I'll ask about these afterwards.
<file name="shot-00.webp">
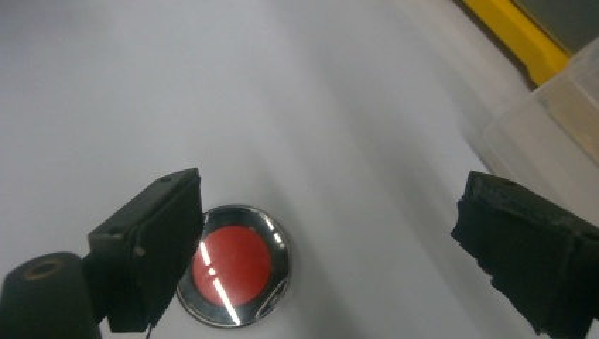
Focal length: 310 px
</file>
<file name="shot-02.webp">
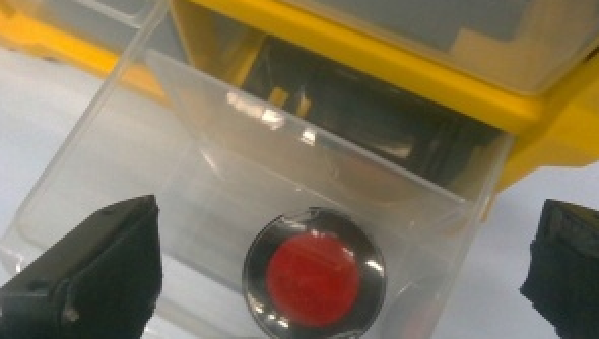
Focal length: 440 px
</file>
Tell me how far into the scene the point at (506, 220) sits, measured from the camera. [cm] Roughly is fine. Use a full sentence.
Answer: Along the camera's viewing axis, the point at (506, 220) is 23 centimetres out.
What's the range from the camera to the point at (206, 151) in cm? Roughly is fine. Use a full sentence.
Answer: The camera is separated from the point at (206, 151) by 24 centimetres.
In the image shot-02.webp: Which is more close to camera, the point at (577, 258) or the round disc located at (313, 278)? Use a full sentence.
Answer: Of the point at (577, 258) and the round disc located at (313, 278), nearest the camera position is the point at (577, 258).
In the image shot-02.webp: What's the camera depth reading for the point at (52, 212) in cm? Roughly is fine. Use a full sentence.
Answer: The estimated depth of the point at (52, 212) from the camera is 13 centimetres.
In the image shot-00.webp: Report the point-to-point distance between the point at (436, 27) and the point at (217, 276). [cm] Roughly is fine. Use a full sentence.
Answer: Between the point at (436, 27) and the point at (217, 276), the distance is 23 centimetres.
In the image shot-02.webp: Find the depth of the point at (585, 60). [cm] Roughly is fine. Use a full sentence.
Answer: The photo places the point at (585, 60) at a depth of 10 centimetres.
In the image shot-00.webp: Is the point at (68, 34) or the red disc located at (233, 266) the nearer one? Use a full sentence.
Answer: The nearer to the camera, of the point at (68, 34) and the red disc located at (233, 266), is the red disc located at (233, 266).
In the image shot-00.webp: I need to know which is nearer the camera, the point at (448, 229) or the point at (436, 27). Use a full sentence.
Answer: Looking at the point at (448, 229) and the point at (436, 27), the camera sits closer to the point at (448, 229).
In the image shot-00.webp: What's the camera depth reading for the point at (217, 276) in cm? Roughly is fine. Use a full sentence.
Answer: The point at (217, 276) sits 16 centimetres from the camera.
